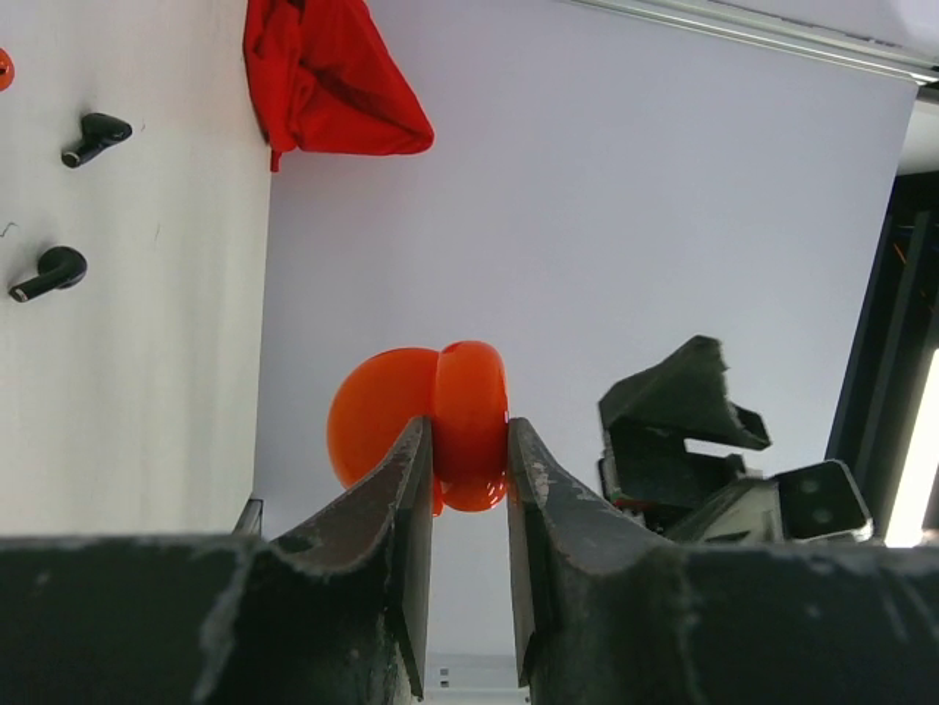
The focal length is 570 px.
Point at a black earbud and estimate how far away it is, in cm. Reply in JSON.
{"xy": [63, 268], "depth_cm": 20.3}
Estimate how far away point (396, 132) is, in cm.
60.2
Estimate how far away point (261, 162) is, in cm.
59.8
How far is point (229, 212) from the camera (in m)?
0.483
